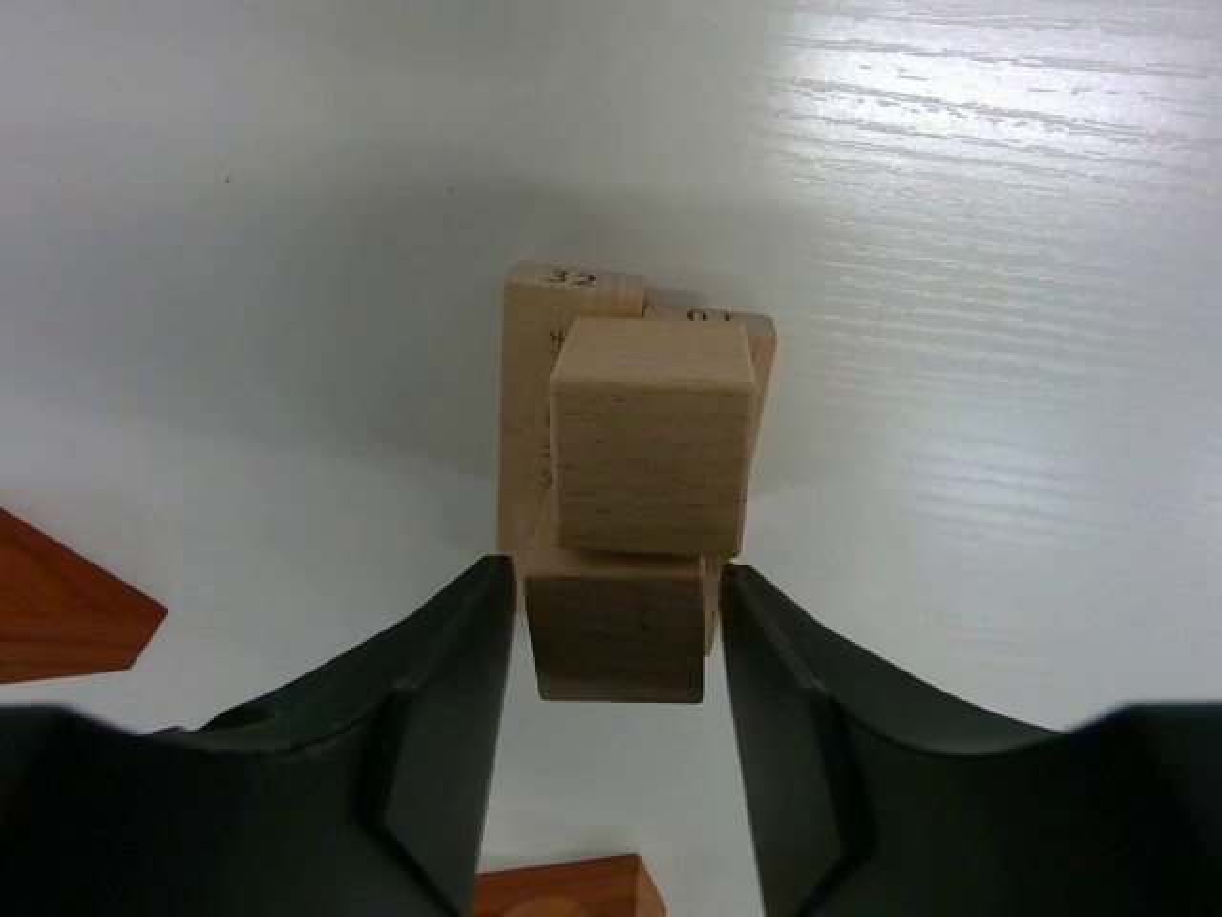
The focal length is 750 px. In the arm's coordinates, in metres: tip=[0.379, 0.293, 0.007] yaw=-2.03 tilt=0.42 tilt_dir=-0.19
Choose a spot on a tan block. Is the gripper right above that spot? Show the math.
Tan block: pixel (617, 619)
Going straight down, the gripper lands at: (610, 576)
Offset right in the picture ≈ 0.005 m
Offset up in the picture ≈ 0.007 m (as if seen from straight overhead; perspective puts the point's pixel below the landing spot)
Picture right, in the arm's axes = (cos(yaw), sin(yaw)) = (cos(-2.03), sin(-2.03)) = (-0.443, -0.896)
Picture up, in the arm's axes = (-sin(yaw), cos(yaw)) = (0.896, -0.443)
Move = offset right * picture right + offset up * picture up = 0.005 * (-0.443, -0.896) + 0.007 * (0.896, -0.443) = (0.004, -0.008) m
Goal = tip + move = (0.379, 0.293) + (0.004, -0.008) = (0.383, 0.285) m
Distance to move = sqrt(0.004^2 + (-0.008)^2) = 0.009 m
Lined up (within 0.02 m)? 0.009 < 0.02, so yes
